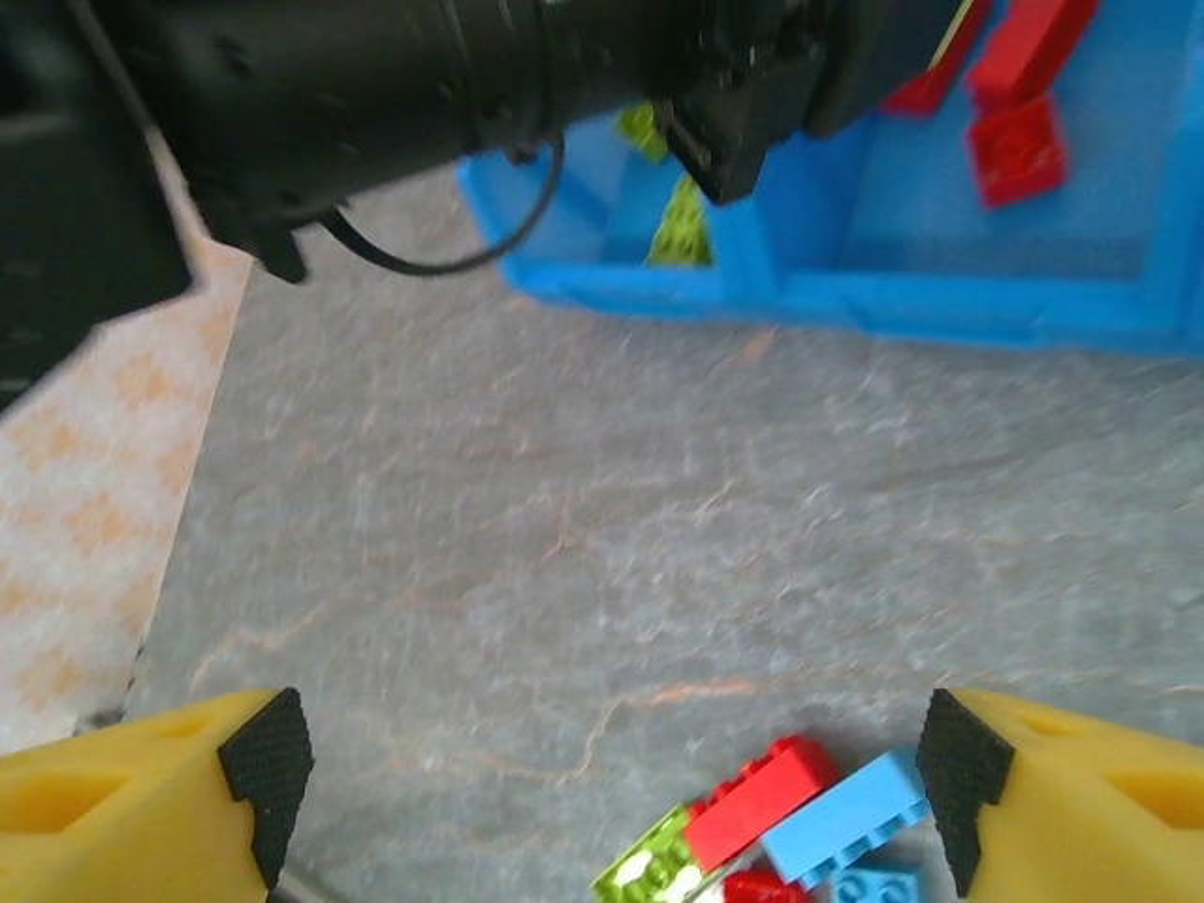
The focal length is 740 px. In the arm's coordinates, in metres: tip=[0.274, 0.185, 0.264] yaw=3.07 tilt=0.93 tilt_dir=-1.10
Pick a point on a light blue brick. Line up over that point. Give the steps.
Light blue brick: at (841, 826)
Where the gripper would land: (973, 690)
Gap right in the picture ≈ -0.047 m
Gap up in the picture ≈ -0.048 m
Picture right, in the arm's axes = (cos(yaw), sin(yaw)) = (cos(3.07), sin(3.07)) = (-0.997, 0.072)
Picture up, in the arm's axes = (-sin(yaw), cos(yaw)) = (-0.072, -0.997)
Move = gap right × picture right + gap up × picture up = -0.047 × (-0.997, 0.072) + (-0.048) × (-0.072, -0.997) = (0.050, 0.044) m
New position = tip + move = (0.274, 0.185) + (0.050, 0.044) = (0.324, 0.229) m
Length of the move = √(0.050² + 0.044²) = 0.067 m
Already lined up (within 0.02 m)? 0.067 ≥ 0.02, so no
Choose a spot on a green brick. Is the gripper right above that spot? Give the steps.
Green brick: at (659, 870)
Where the gripper would land: (973, 690)
Gap right in the picture ≈ -0.141 m
Gap up in the picture ≈ -0.078 m
Picture right, in the arm's axes = (cos(yaw), sin(yaw)) = (cos(3.07), sin(3.07)) = (-0.997, 0.072)
Picture up, in the arm's axes = (-sin(yaw), cos(yaw)) = (-0.072, -0.997)
Move = gap right × picture right + gap up × picture up = -0.141 × (-0.997, 0.072) + (-0.078) × (-0.072, -0.997) = (0.146, 0.068) m
New position = tip + move = (0.274, 0.185) + (0.146, 0.068) = (0.420, 0.253) m
Length of the move = √(0.146² + 0.068²) = 0.161 m
Lined up (within 0.02 m)? 0.161 ≥ 0.02, so no
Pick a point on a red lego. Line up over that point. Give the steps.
Red lego: at (796, 772)
Where the gripper would land: (973, 690)
Gap right in the picture ≈ -0.063 m
Gap up in the picture ≈ -0.031 m
Picture right, in the arm's axes = (cos(yaw), sin(yaw)) = (cos(3.07), sin(3.07)) = (-0.997, 0.072)
Picture up, in the arm's axes = (-sin(yaw), cos(yaw)) = (-0.072, -0.997)
Move = gap right × picture right + gap up × picture up = -0.063 × (-0.997, 0.072) + (-0.031) × (-0.072, -0.997) = (0.065, 0.026) m
New position = tip + move = (0.274, 0.185) + (0.065, 0.026) = (0.339, 0.211) m
Length of the move = √(0.065² + 0.026²) = 0.070 m
Already lined up (within 0.02 m)? 0.070 ≥ 0.02, so no
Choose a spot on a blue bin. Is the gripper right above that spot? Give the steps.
Blue bin: at (868, 234)
Where the gripper would land: (973, 690)
Gap right in the picture ≈ -0.016 m
Gap up in the picture ≈ 0.209 m
Picture right, in the arm's axes = (cos(yaw), sin(yaw)) = (cos(3.07), sin(3.07)) = (-0.997, 0.072)
Picture up, in the arm's axes = (-sin(yaw), cos(yaw)) = (-0.072, -0.997)
Move = gap right × picture right + gap up × picture up = -0.016 × (-0.997, 0.072) + 0.209 × (-0.072, -0.997) = (0.001, -0.210) m
New position = tip + move = (0.274, 0.185) + (0.001, -0.210) = (0.275, -0.025) m
Length of the move = √(0.001² + (-0.210)²) = 0.210 m
Lined up (within 0.02 m)? 0.210 ≥ 0.02, so no
